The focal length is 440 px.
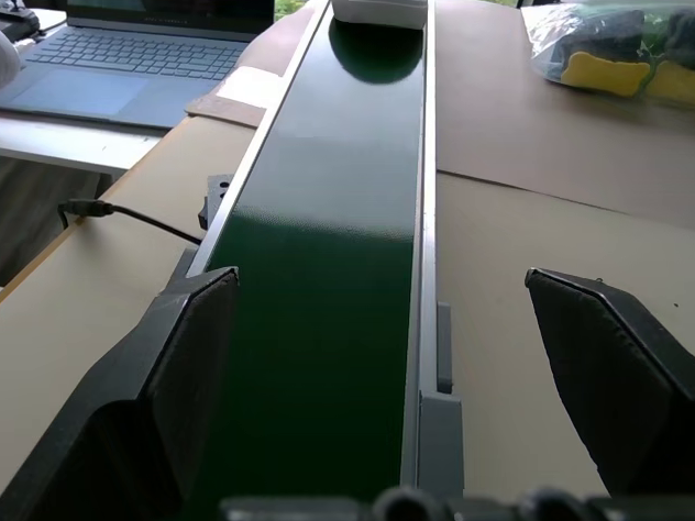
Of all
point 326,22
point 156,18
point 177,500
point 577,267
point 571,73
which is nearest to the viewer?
point 177,500

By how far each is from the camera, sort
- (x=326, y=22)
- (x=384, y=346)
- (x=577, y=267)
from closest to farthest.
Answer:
1. (x=384, y=346)
2. (x=577, y=267)
3. (x=326, y=22)

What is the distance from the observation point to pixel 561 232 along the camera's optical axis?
28.2 cm

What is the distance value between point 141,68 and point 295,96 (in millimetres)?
406

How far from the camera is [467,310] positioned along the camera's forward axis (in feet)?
0.76

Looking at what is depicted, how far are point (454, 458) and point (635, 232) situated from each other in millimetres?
244

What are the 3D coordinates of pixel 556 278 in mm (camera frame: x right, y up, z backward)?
(45, -4, -91)

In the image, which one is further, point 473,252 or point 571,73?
point 571,73

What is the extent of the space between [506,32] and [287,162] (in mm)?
438

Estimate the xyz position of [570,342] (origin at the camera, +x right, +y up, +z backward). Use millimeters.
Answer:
(44, -16, -85)

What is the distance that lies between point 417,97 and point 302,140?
3.20 inches

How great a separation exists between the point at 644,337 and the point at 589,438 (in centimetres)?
2.3

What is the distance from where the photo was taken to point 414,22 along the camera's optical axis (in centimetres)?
31.5

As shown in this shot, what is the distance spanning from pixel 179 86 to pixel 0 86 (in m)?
0.20

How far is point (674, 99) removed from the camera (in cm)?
40.6

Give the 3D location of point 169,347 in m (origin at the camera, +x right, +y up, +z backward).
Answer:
(-0.027, -0.013, -0.066)

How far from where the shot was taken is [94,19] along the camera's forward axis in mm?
625

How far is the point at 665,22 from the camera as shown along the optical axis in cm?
38.0

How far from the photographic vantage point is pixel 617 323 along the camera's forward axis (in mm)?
72

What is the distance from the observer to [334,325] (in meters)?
0.16

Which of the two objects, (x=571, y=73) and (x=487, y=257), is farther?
(x=571, y=73)

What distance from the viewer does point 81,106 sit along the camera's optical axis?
0.48 m

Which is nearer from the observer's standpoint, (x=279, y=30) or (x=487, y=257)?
(x=487, y=257)
